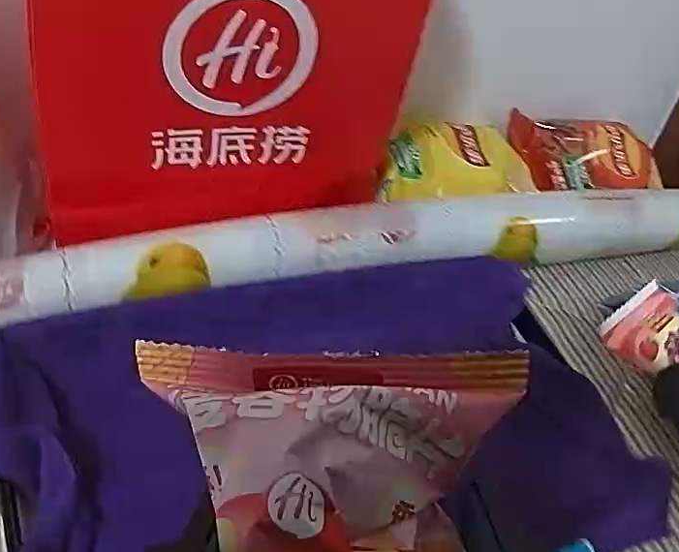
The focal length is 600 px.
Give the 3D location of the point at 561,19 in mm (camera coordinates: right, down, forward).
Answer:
(212, -255, 514)

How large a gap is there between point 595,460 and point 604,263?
251mm

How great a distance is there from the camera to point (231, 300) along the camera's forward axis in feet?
1.127

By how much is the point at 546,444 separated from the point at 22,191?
0.373 m

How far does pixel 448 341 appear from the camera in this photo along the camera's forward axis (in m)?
0.383

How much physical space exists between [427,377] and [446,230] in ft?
1.019

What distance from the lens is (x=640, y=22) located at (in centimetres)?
54.5

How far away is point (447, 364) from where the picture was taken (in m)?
0.101

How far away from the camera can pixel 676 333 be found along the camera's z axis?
0.576ft

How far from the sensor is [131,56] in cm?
28.8

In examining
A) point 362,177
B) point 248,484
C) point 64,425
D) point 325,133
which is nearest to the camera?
point 248,484

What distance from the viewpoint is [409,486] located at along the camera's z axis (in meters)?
0.094

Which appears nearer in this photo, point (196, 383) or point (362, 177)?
point (196, 383)

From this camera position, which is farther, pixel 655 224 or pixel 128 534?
pixel 655 224

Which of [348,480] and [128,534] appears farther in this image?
[128,534]

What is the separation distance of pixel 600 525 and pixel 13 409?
12.24 inches

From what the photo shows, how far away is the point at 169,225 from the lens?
380mm

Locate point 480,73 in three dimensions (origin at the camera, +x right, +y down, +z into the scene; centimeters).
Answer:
(13.2, -19.4, 53.1)

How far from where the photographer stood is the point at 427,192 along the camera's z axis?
0.460 metres

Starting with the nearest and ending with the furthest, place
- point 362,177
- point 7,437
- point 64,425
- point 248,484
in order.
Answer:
1. point 248,484
2. point 7,437
3. point 64,425
4. point 362,177

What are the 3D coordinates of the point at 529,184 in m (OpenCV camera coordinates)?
(0.170, -0.085, 0.514)

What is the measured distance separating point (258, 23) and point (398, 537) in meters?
0.282

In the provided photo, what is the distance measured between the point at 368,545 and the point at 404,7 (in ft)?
1.029
